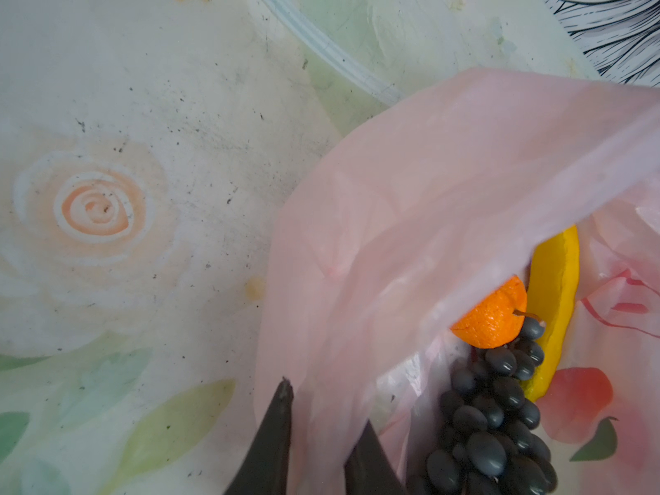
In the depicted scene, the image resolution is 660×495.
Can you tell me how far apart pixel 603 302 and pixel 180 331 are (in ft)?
0.969

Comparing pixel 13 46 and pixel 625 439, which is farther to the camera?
pixel 625 439

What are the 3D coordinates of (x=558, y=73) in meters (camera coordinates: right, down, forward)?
(0.287, -0.205, 0.359)

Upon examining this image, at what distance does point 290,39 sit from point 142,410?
220 mm

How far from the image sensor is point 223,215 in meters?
0.152

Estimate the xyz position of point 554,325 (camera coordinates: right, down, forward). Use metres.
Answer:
(0.165, 0.054, 0.216)

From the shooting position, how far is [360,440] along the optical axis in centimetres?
7.1

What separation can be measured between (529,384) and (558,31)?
0.428 metres

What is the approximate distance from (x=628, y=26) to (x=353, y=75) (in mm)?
427

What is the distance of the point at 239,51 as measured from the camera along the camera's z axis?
167 mm

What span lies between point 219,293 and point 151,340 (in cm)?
3.6

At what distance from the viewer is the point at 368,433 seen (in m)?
0.073

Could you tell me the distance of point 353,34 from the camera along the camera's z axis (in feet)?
0.695

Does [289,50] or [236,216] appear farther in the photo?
[289,50]

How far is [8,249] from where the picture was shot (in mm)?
110

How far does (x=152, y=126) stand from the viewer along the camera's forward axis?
14.0 cm

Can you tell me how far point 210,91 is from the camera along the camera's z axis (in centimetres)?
15.6

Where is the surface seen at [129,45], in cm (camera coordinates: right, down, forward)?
(-10.7, -10.1, 14.0)

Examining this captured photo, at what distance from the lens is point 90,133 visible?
0.418ft

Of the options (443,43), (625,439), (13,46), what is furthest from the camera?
(443,43)

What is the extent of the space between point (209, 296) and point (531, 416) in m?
0.197

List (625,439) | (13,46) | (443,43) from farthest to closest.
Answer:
1. (443,43)
2. (625,439)
3. (13,46)

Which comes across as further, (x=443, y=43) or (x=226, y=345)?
(x=443, y=43)
